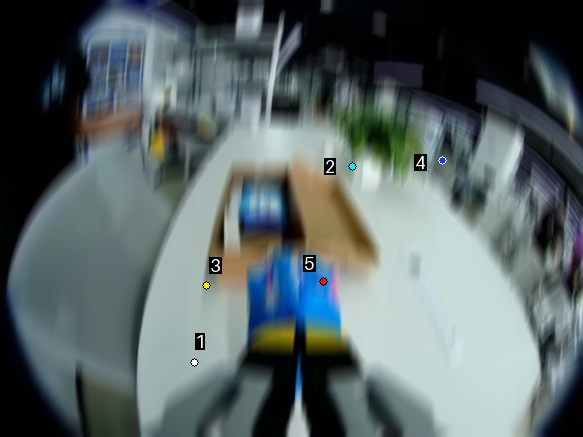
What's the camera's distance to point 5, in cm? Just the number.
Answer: 14.2
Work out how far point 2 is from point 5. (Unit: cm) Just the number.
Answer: 71.9
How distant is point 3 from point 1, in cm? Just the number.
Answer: 14.4
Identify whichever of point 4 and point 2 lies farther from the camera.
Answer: point 4
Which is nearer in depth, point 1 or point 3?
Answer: point 1
